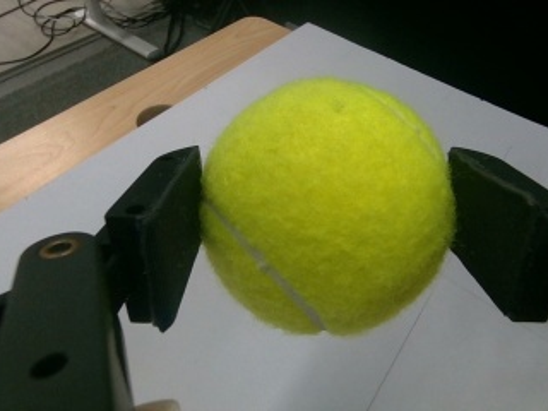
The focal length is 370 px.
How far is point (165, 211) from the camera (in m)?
0.08
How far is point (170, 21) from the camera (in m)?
1.80
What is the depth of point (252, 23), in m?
0.55
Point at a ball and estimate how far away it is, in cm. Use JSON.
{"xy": [327, 201], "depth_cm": 6.5}
